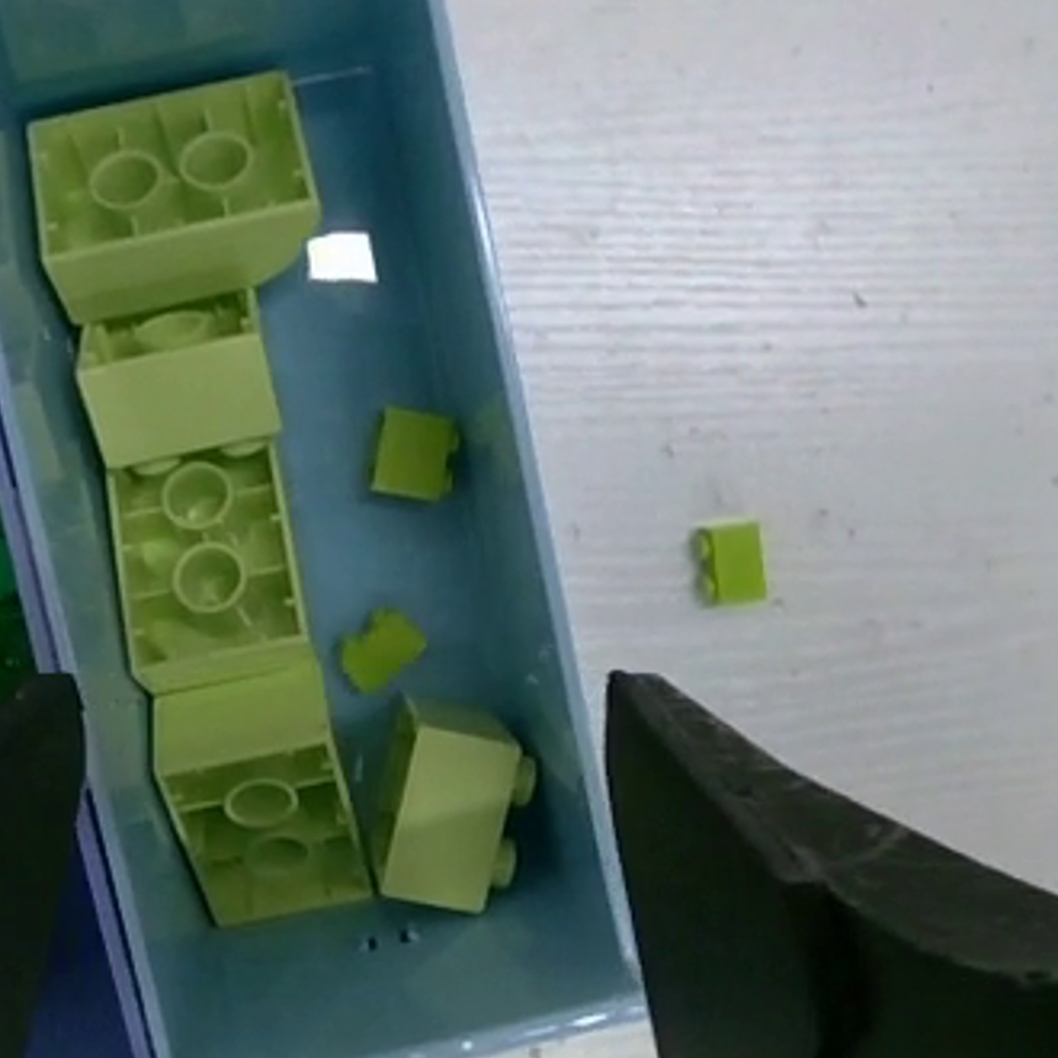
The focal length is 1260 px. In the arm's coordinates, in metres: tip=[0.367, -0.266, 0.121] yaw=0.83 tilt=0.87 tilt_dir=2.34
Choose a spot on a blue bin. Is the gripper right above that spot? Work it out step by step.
Blue bin: at (315, 1001)
Going straight down, the gripper lands at: (322, 633)
Offset right in the image ≈ -0.002 m
Offset up in the image ≈ -0.057 m
Image right, in the arm's axes = (cos(yaw), sin(yaw)) = (cos(0.83), sin(0.83)) = (0.675, 0.738)
Image up, in the arm's axes = (-sin(yaw), cos(yaw)) = (-0.738, 0.675)
Move = offset right × image right + offset up × image up = -0.002 × (0.675, 0.738) + (-0.057) × (-0.738, 0.675) = (0.041, -0.040) m
Target = tip + move = (0.367, -0.266) + (0.041, -0.040) = (0.408, -0.306) m
Distance to move = √(0.041² + (-0.040)²) = 0.057 m
Lined up (within 0.02 m)? 0.057 ≥ 0.02, so no
